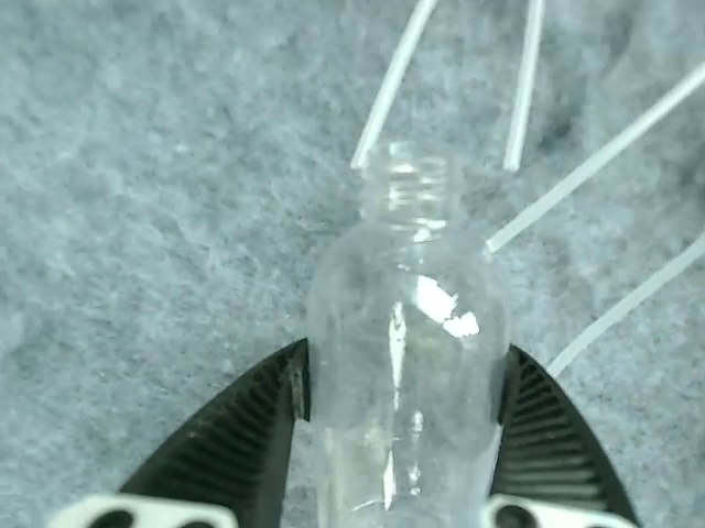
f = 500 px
Input: Which object has the greater depth, the point at (562, 101) or the point at (548, 441)?
Output: Of the point at (562, 101) and the point at (548, 441), the one farther from the camera is the point at (562, 101).
Input: Compute the norm of the vector from the point at (548, 441) to the point at (85, 259). Roughly is fine.
Output: The point at (85, 259) lies at a distance from the point at (548, 441) of about 11 centimetres.
Input: The point at (264, 149) to the point at (10, 99), how far? Roughly is fine.
Output: The actual distance between the point at (264, 149) and the point at (10, 99) is close to 6 centimetres.
